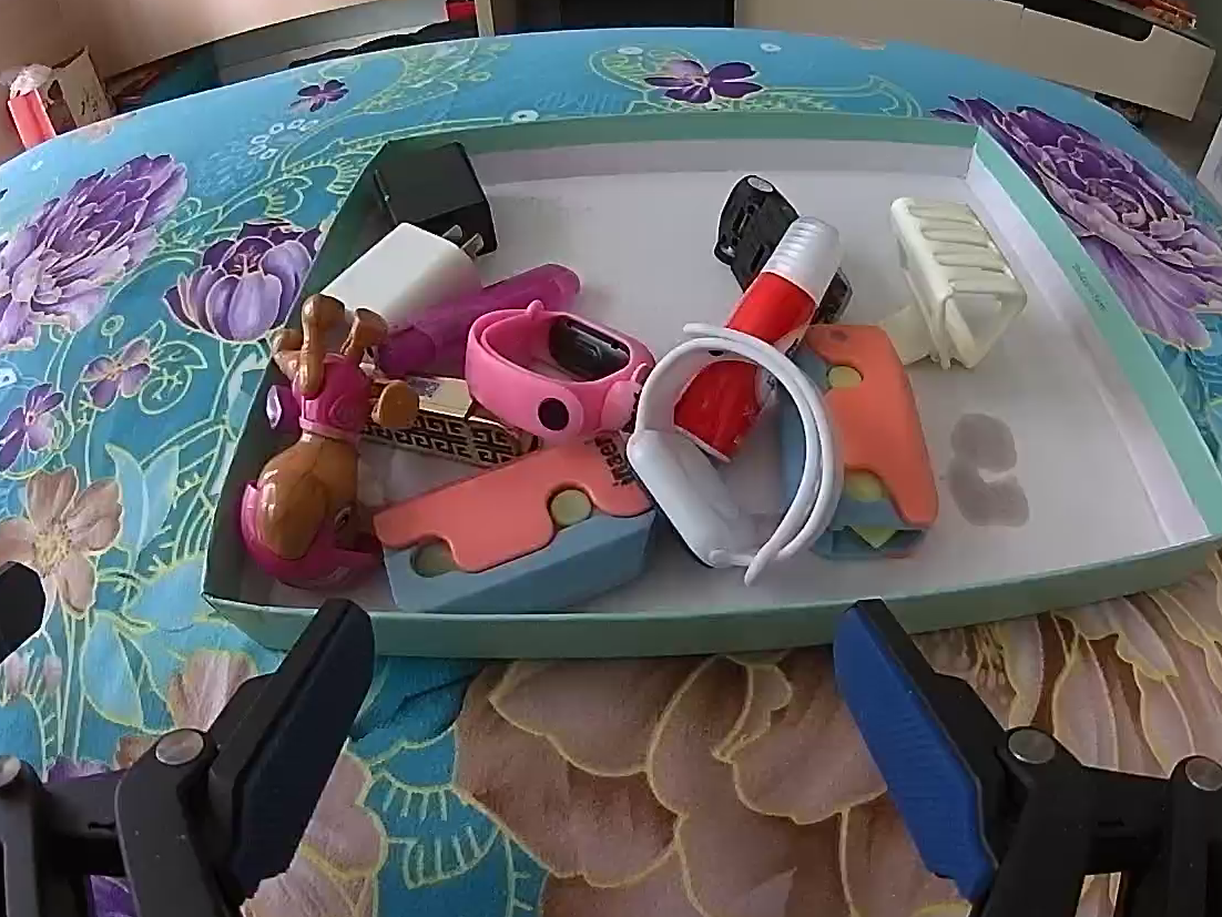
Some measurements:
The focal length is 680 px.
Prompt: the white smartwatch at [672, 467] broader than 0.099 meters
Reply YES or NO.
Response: NO

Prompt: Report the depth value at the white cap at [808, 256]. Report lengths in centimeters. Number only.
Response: 18.2

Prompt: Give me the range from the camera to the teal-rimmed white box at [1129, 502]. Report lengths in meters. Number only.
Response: 0.173

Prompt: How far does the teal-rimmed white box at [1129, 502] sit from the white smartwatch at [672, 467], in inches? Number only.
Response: 6.2

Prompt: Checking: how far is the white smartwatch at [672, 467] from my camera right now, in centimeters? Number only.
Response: 16.0

